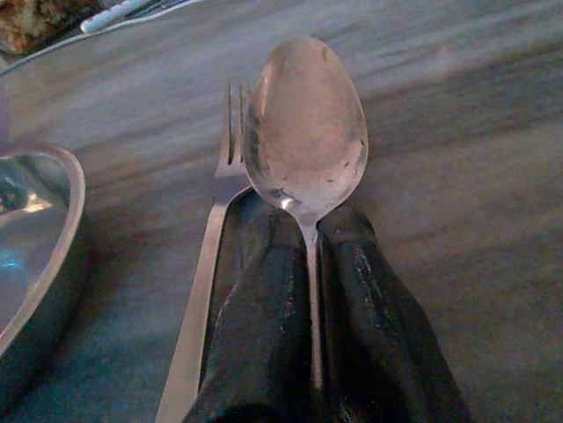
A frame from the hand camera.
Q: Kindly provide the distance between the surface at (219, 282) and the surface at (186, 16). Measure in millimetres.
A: 257 millimetres
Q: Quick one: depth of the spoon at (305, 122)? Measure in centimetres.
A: 11.8 centimetres
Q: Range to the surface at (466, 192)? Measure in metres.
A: 0.102 metres
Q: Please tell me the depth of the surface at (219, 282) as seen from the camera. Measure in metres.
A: 0.103 metres
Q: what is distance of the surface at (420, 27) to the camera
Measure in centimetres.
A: 15.8 centimetres
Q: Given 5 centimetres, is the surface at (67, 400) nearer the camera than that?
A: no
